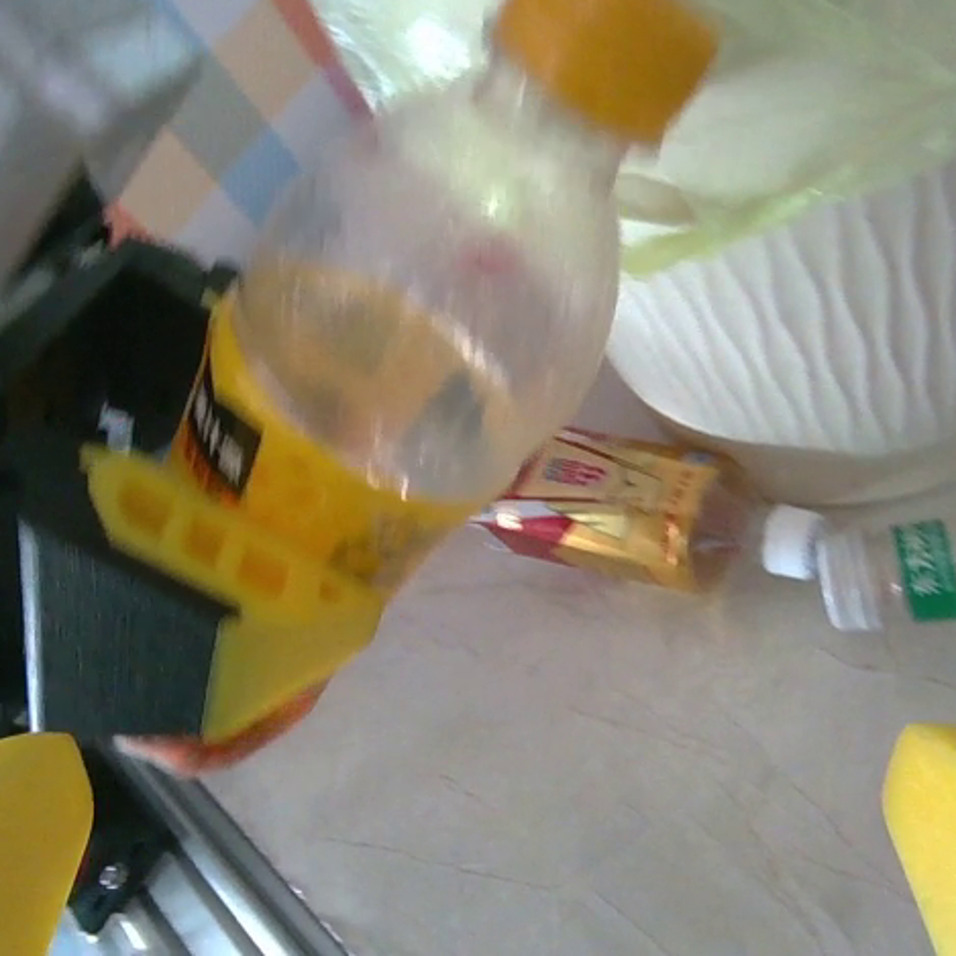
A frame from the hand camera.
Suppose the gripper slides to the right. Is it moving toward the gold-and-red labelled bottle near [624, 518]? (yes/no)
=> Yes
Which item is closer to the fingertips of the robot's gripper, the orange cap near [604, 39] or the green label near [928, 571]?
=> The orange cap
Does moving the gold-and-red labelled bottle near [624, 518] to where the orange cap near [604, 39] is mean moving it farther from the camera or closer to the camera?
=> Closer
